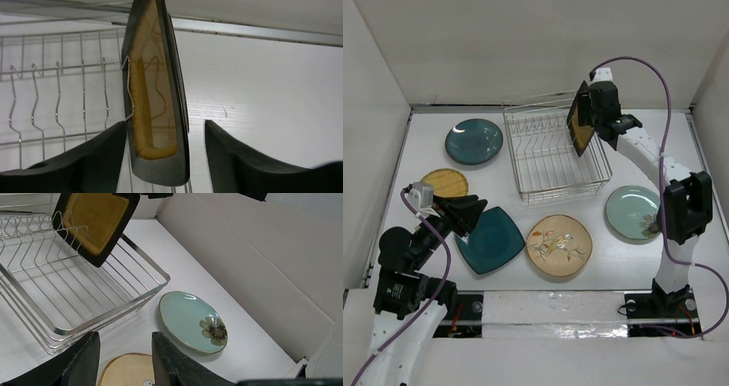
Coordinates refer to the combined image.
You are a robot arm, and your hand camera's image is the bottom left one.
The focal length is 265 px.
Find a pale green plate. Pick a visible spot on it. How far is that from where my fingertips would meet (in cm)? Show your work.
Where the fingertips would meet: at (124, 335), depth: about 14.9 cm
Pale green plate: at (189, 319), depth: about 68.4 cm
Ahead = object depth - fingertip depth = 68.4 - 14.9 = 53.5 cm
Right of the fingertips: about 14.8 cm
Down from the fingertips: about 1.7 cm
Straight-line distance = sqrt(ahead^2 + right^2 + down^2) = sqrt(53.5^2 + 14.8^2 + 1.7^2) = 55.5 cm
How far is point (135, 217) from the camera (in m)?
1.016
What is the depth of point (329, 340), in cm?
45.7
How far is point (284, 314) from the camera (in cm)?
80.5
